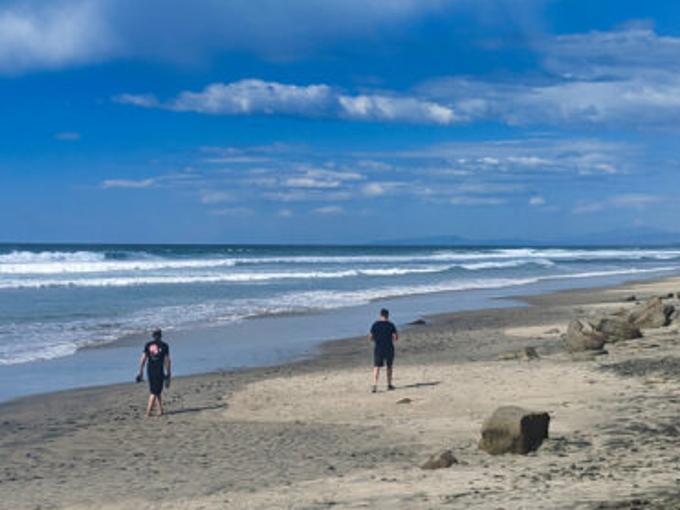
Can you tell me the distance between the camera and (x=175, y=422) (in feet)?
50.2

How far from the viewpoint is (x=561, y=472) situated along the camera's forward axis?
1023 cm

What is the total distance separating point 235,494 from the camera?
10.5 m

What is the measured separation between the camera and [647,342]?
2083 cm

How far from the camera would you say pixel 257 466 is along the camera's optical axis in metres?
11.9

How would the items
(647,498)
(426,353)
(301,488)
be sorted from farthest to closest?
(426,353) → (301,488) → (647,498)

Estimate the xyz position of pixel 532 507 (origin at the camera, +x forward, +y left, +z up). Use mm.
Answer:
(8889, -1698, -2232)

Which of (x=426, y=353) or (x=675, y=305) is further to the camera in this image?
(x=675, y=305)

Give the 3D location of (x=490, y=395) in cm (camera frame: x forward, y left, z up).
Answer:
(1605, -238, -224)

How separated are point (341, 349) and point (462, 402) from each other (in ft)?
32.5

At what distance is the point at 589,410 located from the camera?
13.8 meters

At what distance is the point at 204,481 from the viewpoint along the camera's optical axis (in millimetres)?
11282

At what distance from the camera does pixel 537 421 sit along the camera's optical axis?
11.5m

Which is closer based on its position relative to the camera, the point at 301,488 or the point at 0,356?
the point at 301,488

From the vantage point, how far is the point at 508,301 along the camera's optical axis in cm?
4118

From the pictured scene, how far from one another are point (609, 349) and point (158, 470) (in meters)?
11.5

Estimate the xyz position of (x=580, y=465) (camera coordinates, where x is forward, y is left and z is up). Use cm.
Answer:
(1053, -250, -220)

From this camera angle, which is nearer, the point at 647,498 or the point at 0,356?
the point at 647,498

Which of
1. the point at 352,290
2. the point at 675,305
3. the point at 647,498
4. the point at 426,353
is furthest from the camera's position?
the point at 352,290

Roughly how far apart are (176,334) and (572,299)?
18029 millimetres

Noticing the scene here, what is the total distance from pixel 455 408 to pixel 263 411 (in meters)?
3.08

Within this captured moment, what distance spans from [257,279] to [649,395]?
50.3 meters

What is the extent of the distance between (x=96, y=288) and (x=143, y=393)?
36.5 meters
